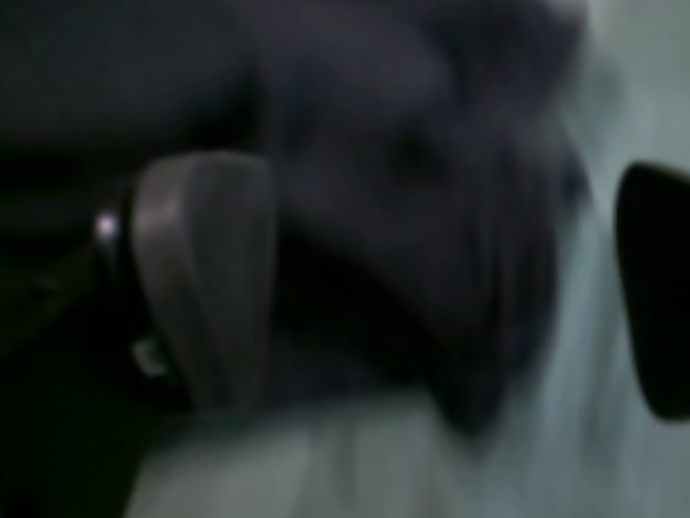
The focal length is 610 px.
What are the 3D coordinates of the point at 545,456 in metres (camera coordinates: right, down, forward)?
(0.063, 0.062, 0.184)

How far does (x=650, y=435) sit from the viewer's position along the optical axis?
183 mm

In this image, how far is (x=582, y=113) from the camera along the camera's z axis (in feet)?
0.663

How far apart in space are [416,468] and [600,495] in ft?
0.192

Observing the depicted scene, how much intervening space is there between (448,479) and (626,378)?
66mm

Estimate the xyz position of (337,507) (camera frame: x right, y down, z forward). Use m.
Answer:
(-0.001, 0.075, 0.187)

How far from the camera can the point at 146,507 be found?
190mm

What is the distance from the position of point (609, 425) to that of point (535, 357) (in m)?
0.032

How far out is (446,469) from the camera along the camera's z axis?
18.6 cm

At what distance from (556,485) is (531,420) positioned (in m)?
0.021

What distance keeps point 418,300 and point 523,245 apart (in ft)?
0.130

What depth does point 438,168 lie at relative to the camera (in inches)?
6.86

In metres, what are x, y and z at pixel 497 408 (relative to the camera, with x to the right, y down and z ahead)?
(0.048, 0.047, 0.188)

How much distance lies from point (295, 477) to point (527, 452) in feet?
0.235

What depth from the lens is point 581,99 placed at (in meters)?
0.203

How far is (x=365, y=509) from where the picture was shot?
0.610ft

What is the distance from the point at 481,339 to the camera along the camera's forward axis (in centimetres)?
19.1

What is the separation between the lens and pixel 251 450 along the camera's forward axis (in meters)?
0.191
